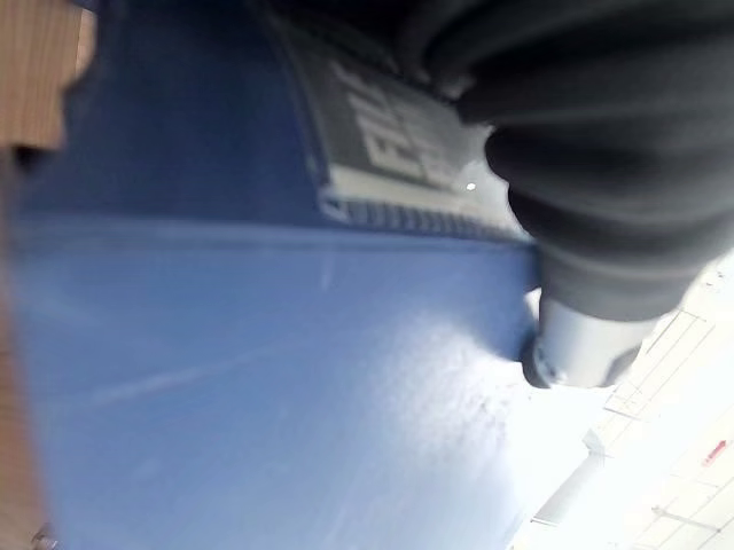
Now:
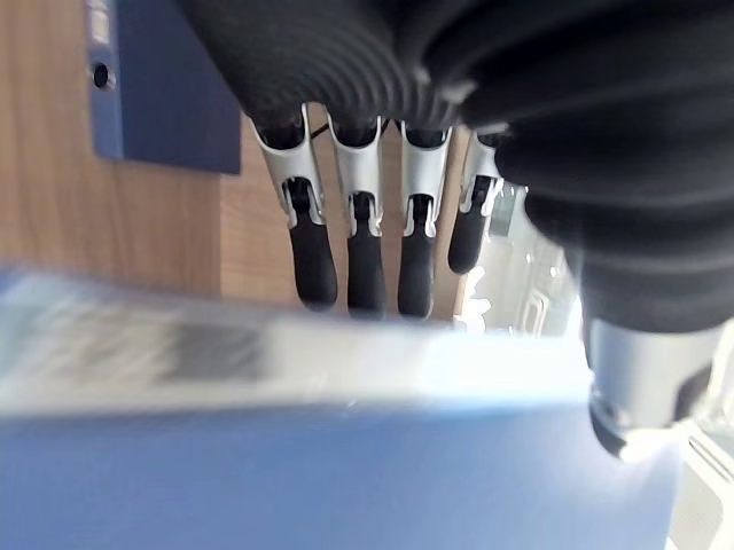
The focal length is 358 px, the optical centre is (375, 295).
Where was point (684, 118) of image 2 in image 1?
on the gripper
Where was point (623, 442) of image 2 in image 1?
on the gripper
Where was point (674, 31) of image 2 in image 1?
on the gripper
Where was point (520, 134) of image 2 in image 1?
on the gripper
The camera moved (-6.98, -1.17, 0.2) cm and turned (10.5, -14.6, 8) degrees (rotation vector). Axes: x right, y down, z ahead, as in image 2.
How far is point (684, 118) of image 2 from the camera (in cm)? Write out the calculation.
Same point in image 1: it moves with the camera, so can't triangulate
Depth ≈ 4.6 cm
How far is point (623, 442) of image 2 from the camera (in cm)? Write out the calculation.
Same point in image 1: it moves with the camera, so can't triangulate
Depth ≈ 9.3 cm
